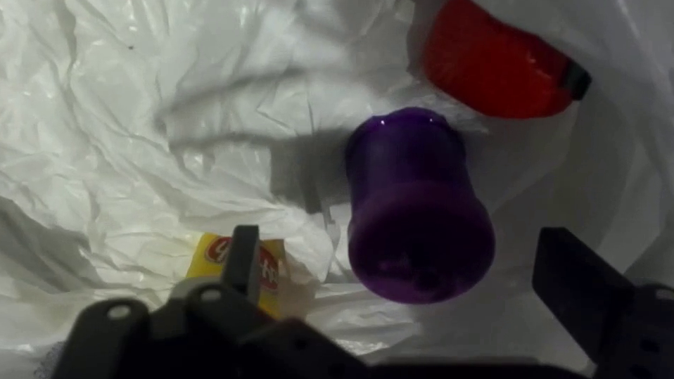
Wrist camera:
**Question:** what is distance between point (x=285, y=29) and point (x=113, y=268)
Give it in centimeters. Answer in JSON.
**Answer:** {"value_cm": 14.6}

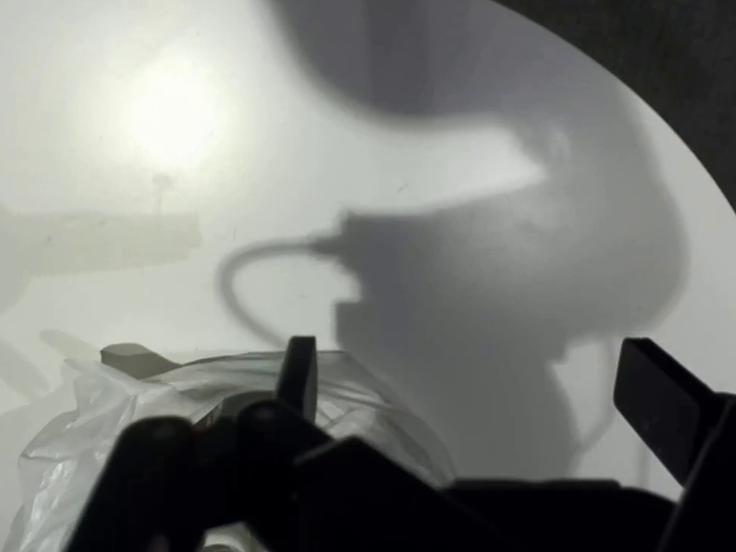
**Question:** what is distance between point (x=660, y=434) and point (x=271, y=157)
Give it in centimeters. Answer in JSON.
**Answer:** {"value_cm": 32.9}

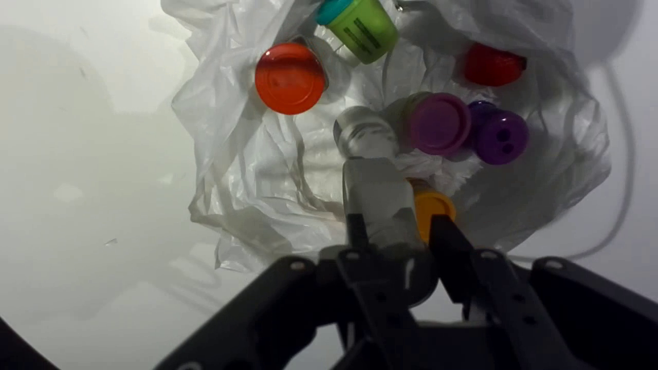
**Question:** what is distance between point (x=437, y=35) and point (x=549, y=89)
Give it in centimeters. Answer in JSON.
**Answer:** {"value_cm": 10.6}

